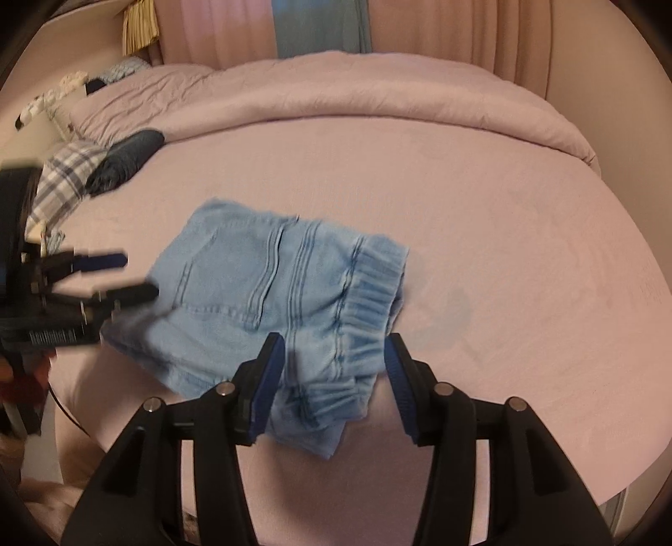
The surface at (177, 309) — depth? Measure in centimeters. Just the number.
16.4
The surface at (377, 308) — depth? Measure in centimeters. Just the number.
14.7
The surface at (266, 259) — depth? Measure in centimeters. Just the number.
16.9
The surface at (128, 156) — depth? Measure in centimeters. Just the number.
40.7
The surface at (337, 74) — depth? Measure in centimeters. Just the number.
54.5
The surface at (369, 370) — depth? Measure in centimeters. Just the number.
13.4
